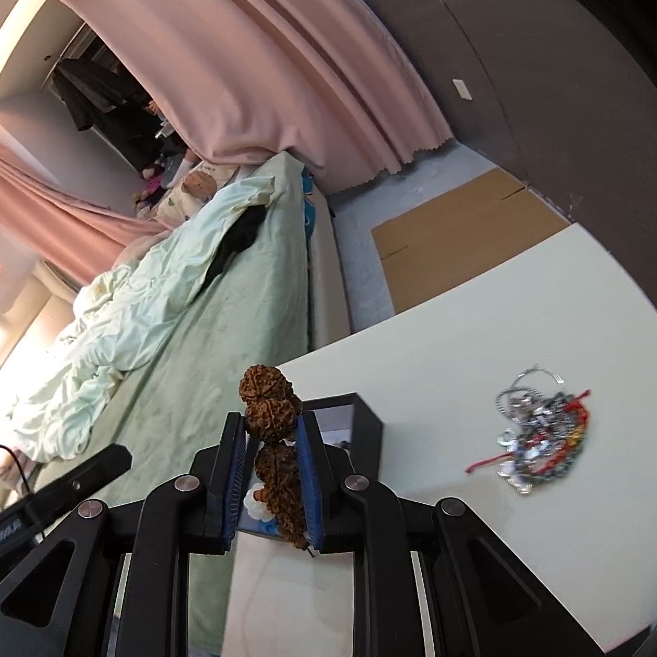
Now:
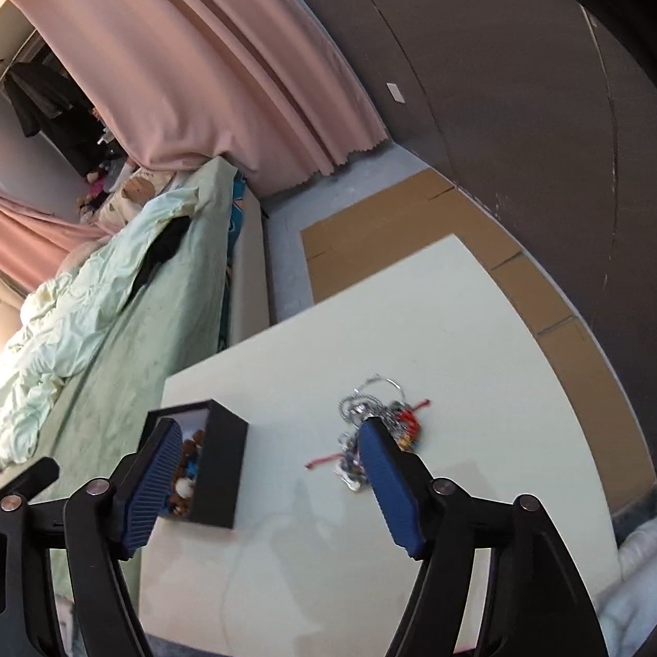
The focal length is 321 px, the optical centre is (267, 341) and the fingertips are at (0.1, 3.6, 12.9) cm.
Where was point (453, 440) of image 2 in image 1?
[615, 434]
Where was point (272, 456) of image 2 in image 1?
[417, 459]
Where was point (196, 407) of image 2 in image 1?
[340, 402]
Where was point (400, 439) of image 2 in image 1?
[571, 433]
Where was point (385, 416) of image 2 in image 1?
[550, 409]
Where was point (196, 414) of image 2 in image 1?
[339, 410]
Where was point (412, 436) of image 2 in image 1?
[583, 429]
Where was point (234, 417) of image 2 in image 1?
[372, 415]
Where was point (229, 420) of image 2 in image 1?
[369, 418]
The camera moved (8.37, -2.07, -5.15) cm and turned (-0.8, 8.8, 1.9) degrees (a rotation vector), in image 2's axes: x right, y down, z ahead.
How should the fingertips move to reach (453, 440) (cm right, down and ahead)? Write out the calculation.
Same point in image 1: (615, 434)
Lens distortion: too large to triangulate
Depth ≈ 20.1 cm
Right of the camera ≈ 13.7 cm
Down from the camera ≈ 7.3 cm
Offset = (right, down, depth) - fingertips = (13.7, 7.3, 20.1) - (0.1, 3.6, 12.9) = (13.6, 3.7, 7.2) cm
Between the fingers? no
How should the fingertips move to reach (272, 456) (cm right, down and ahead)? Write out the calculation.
Same point in image 1: (417, 459)
Lens distortion: too large to triangulate
Depth ≈ 29.2 cm
Right of the camera ≈ 0.5 cm
Down from the camera ≈ 11.0 cm
Offset = (right, down, depth) - fingertips = (0.5, 11.0, 29.2) - (0.1, 3.6, 12.9) = (0.4, 7.4, 16.3) cm
Between the fingers? no
